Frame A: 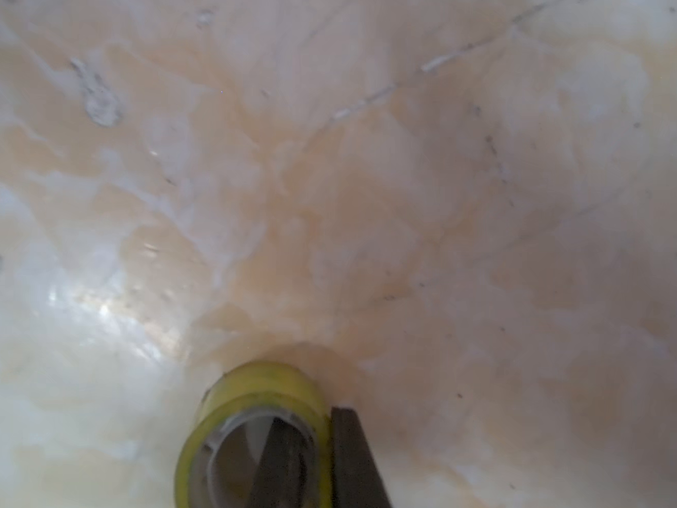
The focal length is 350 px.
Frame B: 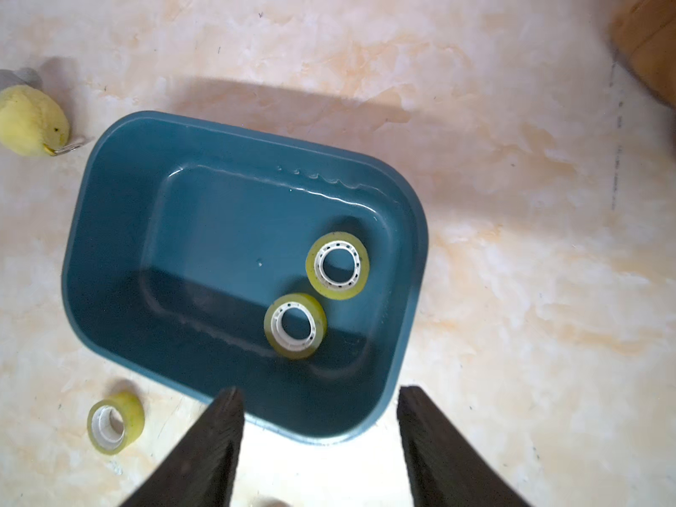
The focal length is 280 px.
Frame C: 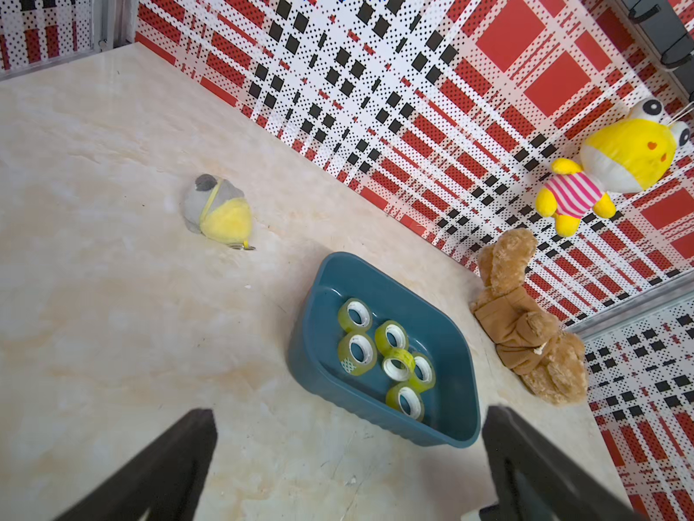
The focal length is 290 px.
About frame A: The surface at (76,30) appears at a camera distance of 7.9 cm.
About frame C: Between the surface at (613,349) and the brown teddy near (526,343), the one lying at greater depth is the surface at (613,349).
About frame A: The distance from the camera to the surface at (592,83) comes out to 11.2 cm.
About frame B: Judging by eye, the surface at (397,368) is 16.8 cm from the camera.
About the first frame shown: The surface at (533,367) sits 11.7 cm from the camera.
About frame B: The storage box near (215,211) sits 25.0 cm from the camera.
